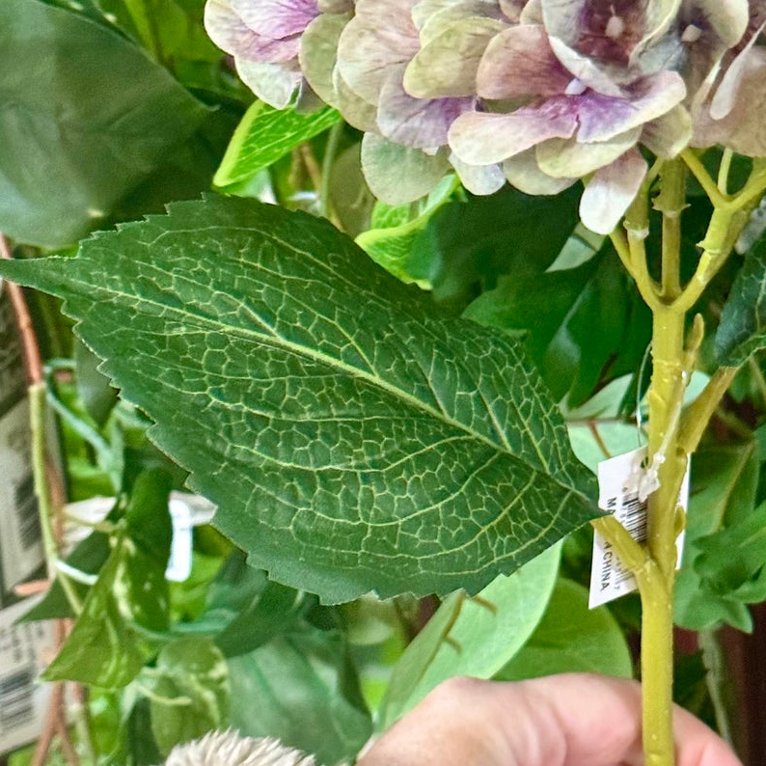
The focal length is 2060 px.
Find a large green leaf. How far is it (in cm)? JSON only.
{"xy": [322, 397], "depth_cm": 41.3}
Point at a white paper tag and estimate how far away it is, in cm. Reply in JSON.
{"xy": [631, 522], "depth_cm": 45.7}
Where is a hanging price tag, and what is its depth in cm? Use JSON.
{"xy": [5, 431], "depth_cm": 62.7}
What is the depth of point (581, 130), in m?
0.36
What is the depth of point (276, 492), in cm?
40.4
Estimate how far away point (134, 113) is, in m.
0.55
